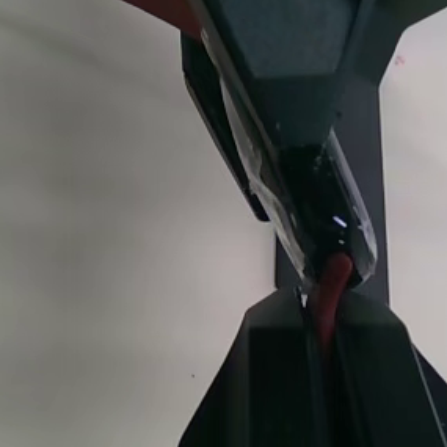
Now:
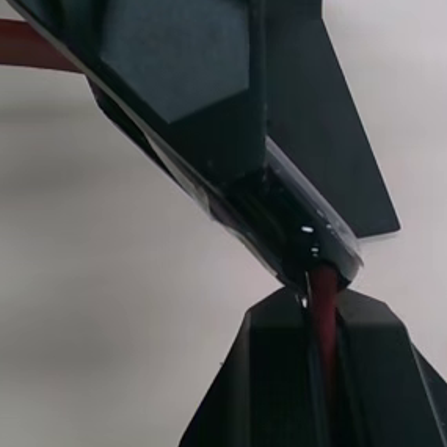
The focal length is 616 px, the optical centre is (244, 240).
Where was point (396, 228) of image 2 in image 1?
hidden
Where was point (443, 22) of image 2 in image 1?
out of view
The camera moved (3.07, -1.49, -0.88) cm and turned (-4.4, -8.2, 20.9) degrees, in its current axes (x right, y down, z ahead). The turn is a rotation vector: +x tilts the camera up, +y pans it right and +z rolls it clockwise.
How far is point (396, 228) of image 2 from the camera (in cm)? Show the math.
Same point in image 1: hidden, so can't triangulate
Depth by eye ≈ 24.4 cm
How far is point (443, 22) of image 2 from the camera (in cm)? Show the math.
Same point in image 1: out of view, so can't triangulate
Depth by eye ≈ 29.8 cm
